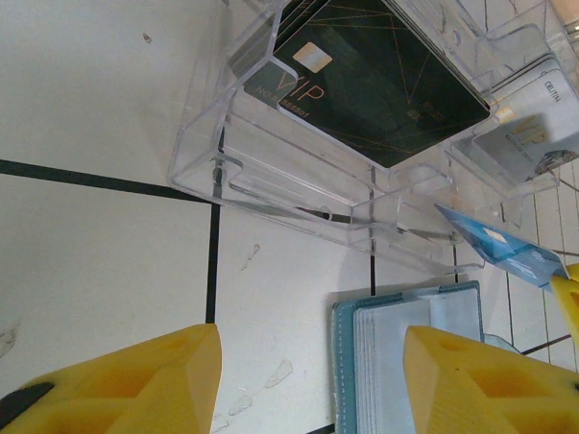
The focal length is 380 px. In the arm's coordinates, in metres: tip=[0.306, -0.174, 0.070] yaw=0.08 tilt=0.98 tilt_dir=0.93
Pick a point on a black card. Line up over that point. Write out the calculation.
Black card: at (379, 64)
Spot straight below the gripper: (191, 325)
Error right in the image ≈ 0.031 m
Error up in the image ≈ 0.090 m
Image right, in the arm's axes = (cos(yaw), sin(yaw)) = (cos(0.08), sin(0.08)) = (0.997, 0.080)
Image up, in the arm's axes = (-sin(yaw), cos(yaw)) = (-0.080, 0.997)
Move = error right * image right + error up * image up = 0.031 * (0.997, 0.080) + 0.090 * (-0.080, 0.997) = (0.024, 0.092) m
New position = tip + move = (0.306, -0.174) + (0.024, 0.092) = (0.330, -0.082) m
Distance to move = sqrt(0.024^2 + 0.092^2) = 0.095 m
Lined up already (within 0.02 m)? 0.095 >= 0.02, so no
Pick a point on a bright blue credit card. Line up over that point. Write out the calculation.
Bright blue credit card: at (499, 248)
Spot straight below the gripper: (191, 325)
Error right in the image ≈ 0.121 m
Error up in the image ≈ 0.031 m
Image right, in the arm's axes = (cos(yaw), sin(yaw)) = (cos(0.08), sin(0.08)) = (0.997, 0.080)
Image up, in the arm's axes = (-sin(yaw), cos(yaw)) = (-0.080, 0.997)
Move = error right * image right + error up * image up = 0.121 * (0.997, 0.080) + 0.031 * (-0.080, 0.997) = (0.118, 0.041) m
New position = tip + move = (0.306, -0.174) + (0.118, 0.041) = (0.424, -0.133) m
Distance to move = sqrt(0.118^2 + 0.041^2) = 0.125 m
Lined up already (within 0.02 m)? 0.125 >= 0.02, so no
